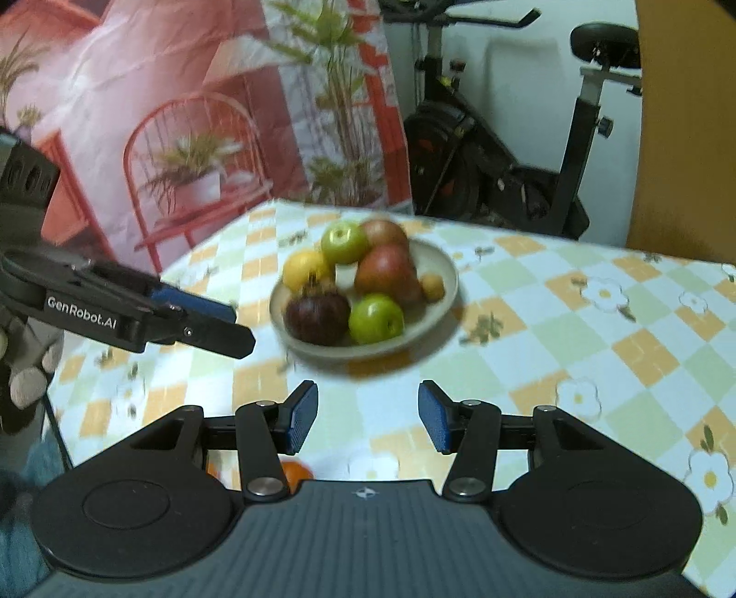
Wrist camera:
If the picture were flipped upside down, would the green apple at (376, 316) be below the exercise bike at (466, 177)? -> no
In pixel coordinates with the origin at the top-left and y increasing downward, which has the smaller y value: the exercise bike at (466, 177) or the red apple at (387, 271)? -> the exercise bike
